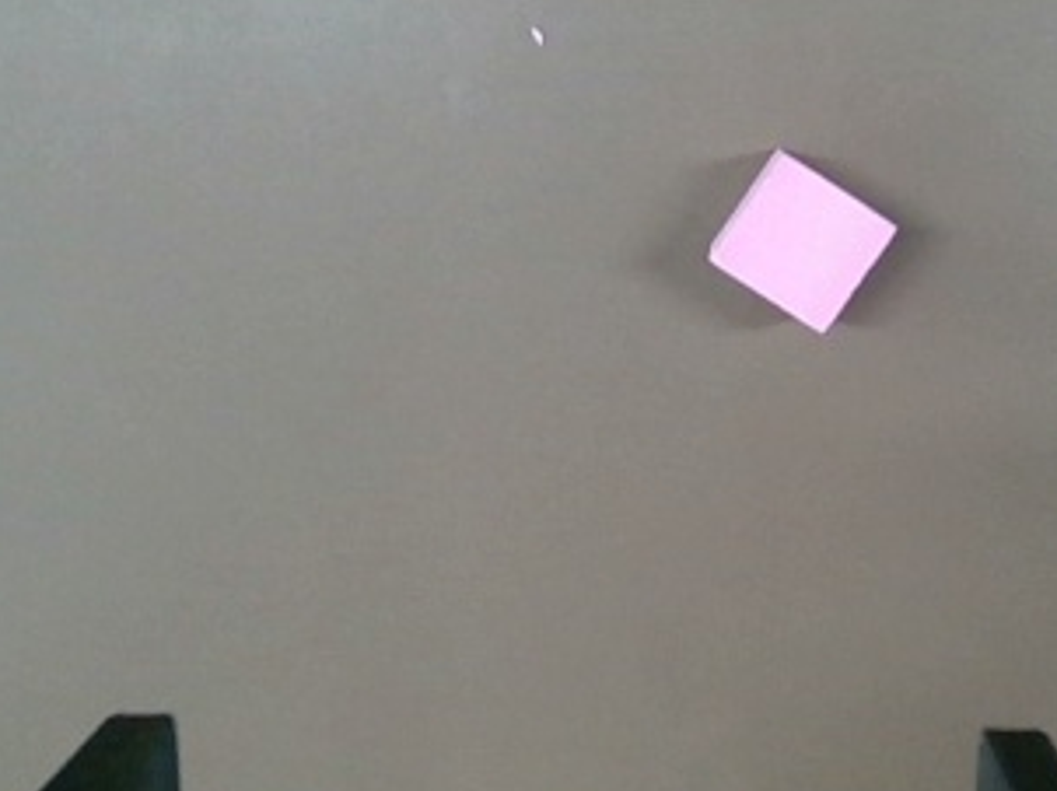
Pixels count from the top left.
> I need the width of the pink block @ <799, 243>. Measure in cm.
The pink block @ <799, 243>: about 6.3 cm.
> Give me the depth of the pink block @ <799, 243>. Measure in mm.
The depth is 610 mm.
